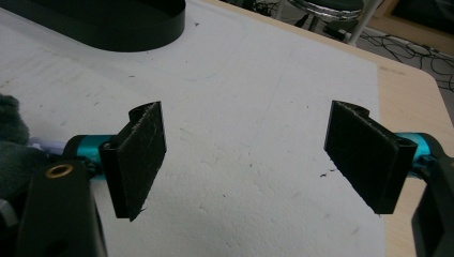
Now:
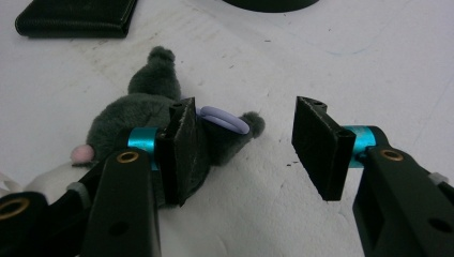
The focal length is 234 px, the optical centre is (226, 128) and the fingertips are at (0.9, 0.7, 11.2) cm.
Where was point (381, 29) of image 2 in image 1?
[227, 57]
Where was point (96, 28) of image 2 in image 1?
out of view
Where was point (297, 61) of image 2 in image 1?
[159, 90]
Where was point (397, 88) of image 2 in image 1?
[240, 100]
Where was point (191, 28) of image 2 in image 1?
[51, 72]
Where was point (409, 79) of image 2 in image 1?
[248, 92]
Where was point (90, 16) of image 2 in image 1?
out of view
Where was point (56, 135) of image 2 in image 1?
out of view
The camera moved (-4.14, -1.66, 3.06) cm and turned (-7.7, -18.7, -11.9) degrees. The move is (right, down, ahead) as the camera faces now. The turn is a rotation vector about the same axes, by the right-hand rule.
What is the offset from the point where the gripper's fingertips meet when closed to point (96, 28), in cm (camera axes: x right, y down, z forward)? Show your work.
Match in image 1: out of view, so can't triangulate
Depth ≈ 21.5 cm
Right of the camera ≈ -12.1 cm
Down from the camera ≈ -9.3 cm
Offset = (right, down, depth) - fingertips = (-12.1, -9.3, 21.5) - (0.9, 0.7, 11.2) = (-13.0, -10.0, 10.3) cm
If I closed now, would that point be between the fingertips? no
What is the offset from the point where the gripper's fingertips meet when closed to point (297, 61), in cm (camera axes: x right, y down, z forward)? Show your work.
Match in image 1: (159, 90)
Lens distortion: small
Corrected for the turn = (159, 90) rotated by (7.7, 18.7, 11.9) degrees = (248, 53)
Disparity in x = 248 - 297 = -49 px
Pixels from centre = 248 - 226 = 22 px
Depth = (focal length * move right - pixels from centre * move ahead) / disparity = (234 * (-4.14) - 22 * 3.06) / (-49) = (-968.76 - 67.32) / (-49) = -1036.08 / (-49) = 21.1 cm
Right of the camera = (x - centre x) * depth / focal length = (297 - 226) * 21.1 / 234 = 6.4 cm
Down from the camera = (y - centre y) * depth / focal length = (61 - 128) * 21.1 / 234 = -6.0 cm
Offset = (right, down, depth) - fingertips = (6.4, -6.0, 21.1) - (0.9, 0.7, 11.2) = (5.5, -6.7, 9.9) cm
If I closed now, would that point be between the fingertips? no
